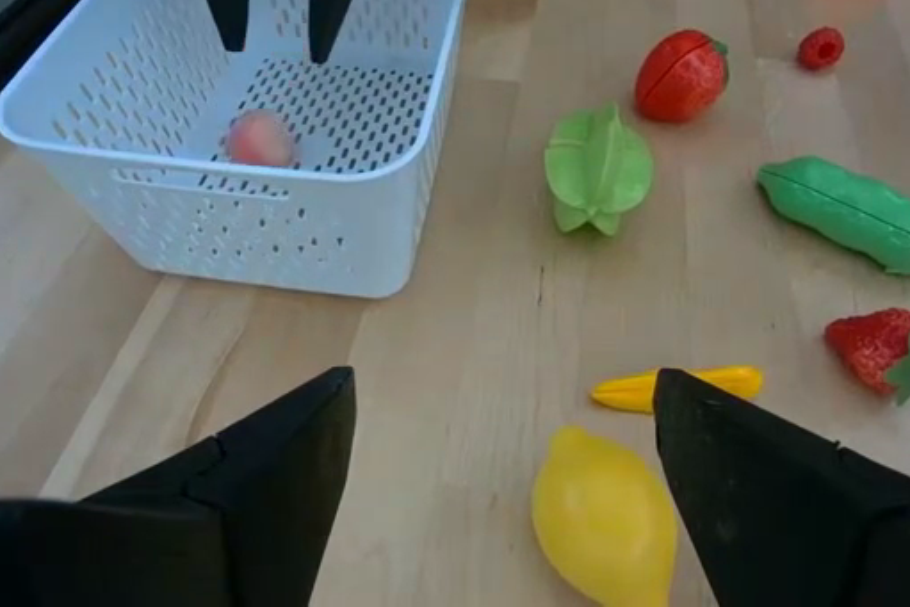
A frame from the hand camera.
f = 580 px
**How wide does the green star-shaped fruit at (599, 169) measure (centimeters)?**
My estimate is 4.8 cm.

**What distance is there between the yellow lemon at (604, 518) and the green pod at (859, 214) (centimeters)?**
Best guess: 19.2 cm.

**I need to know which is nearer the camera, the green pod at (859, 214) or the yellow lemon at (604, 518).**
The yellow lemon is the nearer one.

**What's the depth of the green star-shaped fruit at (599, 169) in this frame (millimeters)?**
That's 248 mm.

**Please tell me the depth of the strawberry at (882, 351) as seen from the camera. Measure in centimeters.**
It's about 22.1 cm away.

